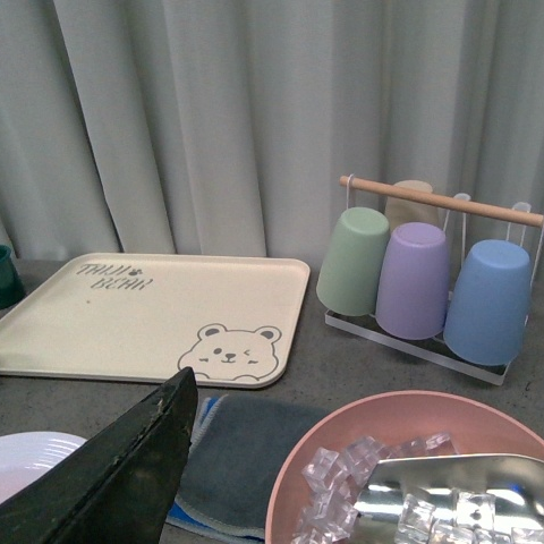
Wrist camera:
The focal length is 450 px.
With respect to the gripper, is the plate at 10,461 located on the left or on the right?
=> It's left for the plate at 10,461.
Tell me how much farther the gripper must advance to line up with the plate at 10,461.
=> 17.6 centimeters ahead.
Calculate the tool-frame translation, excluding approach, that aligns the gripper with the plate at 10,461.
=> Move 28.9 centimeters to the left and 26.0 centimeters down.
